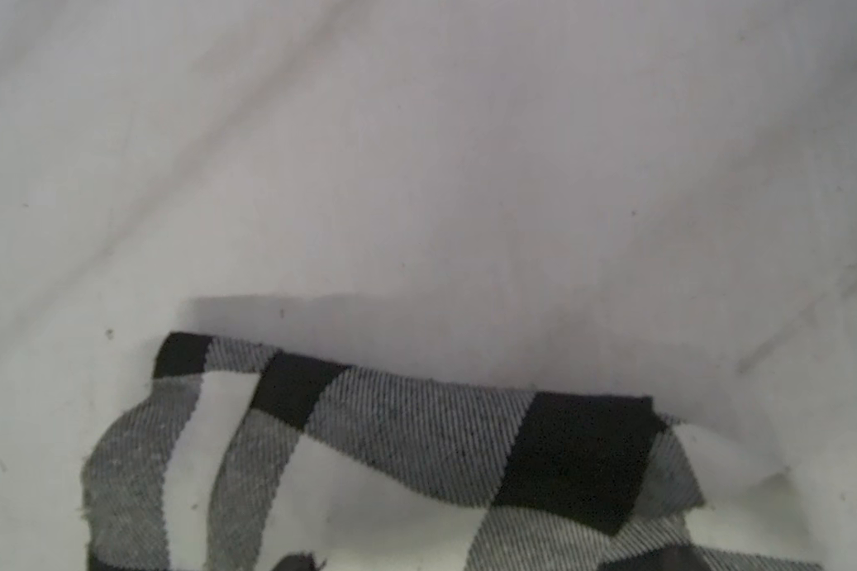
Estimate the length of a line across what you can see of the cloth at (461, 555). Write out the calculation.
Physical size ≈ 16.3 cm
Opposite edges: (89, 550), (815, 561)
Apparent size = √((815 − 89)² + (561 − 550)²) = 726 px
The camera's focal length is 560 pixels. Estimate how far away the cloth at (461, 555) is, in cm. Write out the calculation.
Distance = focal length × physical size ÷ apparent size = 560 × 16.3 ÷ 726 = 12.6 cm
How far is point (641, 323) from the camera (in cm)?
12.5
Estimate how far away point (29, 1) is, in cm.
13.5
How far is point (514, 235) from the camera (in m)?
0.13
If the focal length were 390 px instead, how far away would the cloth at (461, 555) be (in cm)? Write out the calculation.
Distance = focal length × physical size ÷ apparent size = 390 × 16.3 ÷ 726 = 8.8 cm
